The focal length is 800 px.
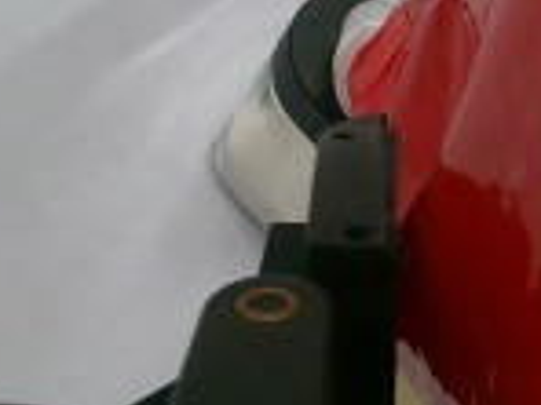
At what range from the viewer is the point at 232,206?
248 millimetres

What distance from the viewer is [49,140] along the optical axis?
237 millimetres

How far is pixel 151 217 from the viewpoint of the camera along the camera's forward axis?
24.0 centimetres

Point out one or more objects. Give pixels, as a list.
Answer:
- red film (506, 187)

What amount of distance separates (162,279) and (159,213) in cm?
2.0

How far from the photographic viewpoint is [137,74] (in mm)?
249

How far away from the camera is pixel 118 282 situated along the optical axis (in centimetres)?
23.3

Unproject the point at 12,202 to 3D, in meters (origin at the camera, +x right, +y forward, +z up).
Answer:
(-0.071, 0.230, 0.000)

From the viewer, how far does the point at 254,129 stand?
22.7 centimetres

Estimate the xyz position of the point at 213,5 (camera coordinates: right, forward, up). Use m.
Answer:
(-0.018, 0.262, 0.065)

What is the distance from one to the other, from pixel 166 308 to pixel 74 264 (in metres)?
0.03

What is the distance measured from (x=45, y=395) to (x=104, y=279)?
0.03 m

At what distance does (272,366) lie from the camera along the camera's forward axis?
0.07 meters

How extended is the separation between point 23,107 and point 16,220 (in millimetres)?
33

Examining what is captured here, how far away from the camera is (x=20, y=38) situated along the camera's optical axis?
241 millimetres
